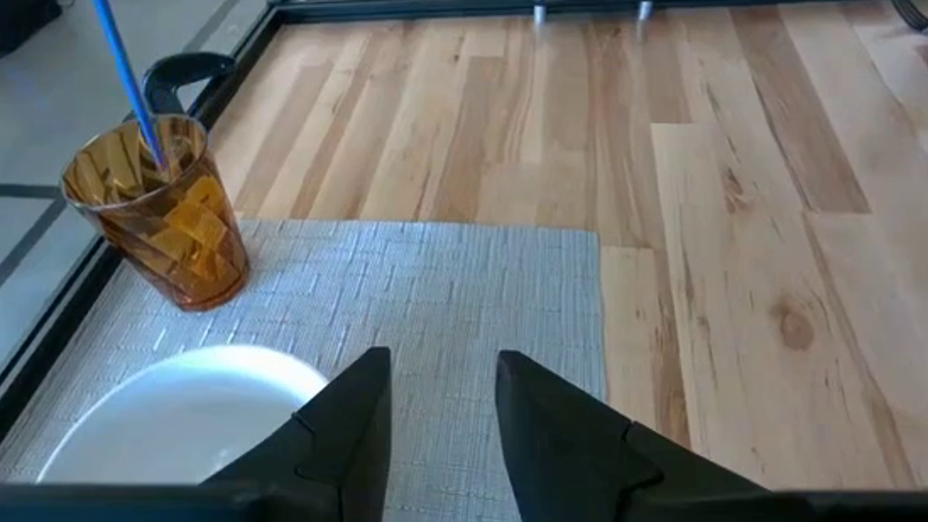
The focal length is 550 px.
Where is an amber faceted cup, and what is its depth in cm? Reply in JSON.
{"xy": [159, 213], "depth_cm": 32.0}
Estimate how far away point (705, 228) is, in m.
0.387
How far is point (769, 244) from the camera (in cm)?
37.1
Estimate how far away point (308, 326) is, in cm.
37.9
